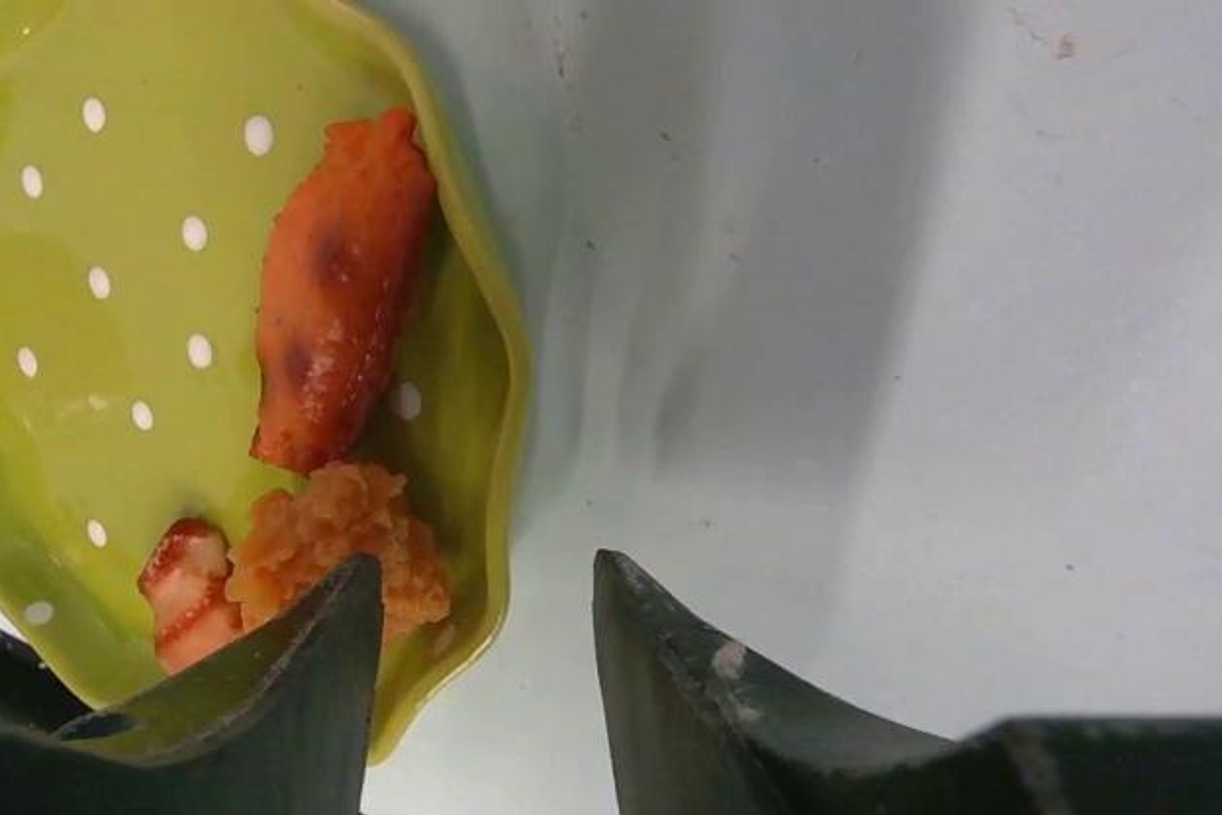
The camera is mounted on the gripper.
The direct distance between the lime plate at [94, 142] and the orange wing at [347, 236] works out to 9 cm.
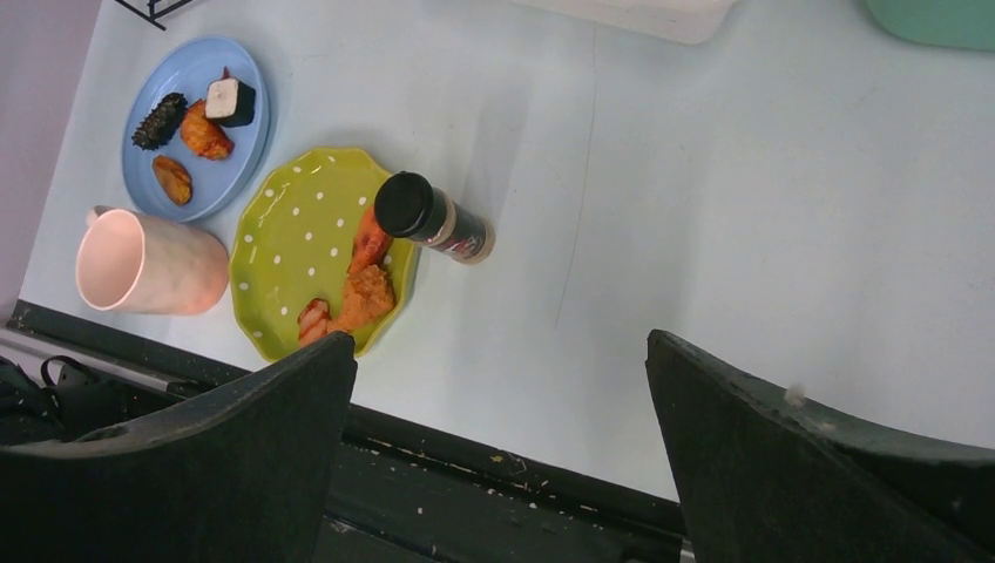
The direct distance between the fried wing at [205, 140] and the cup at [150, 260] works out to 15 cm.
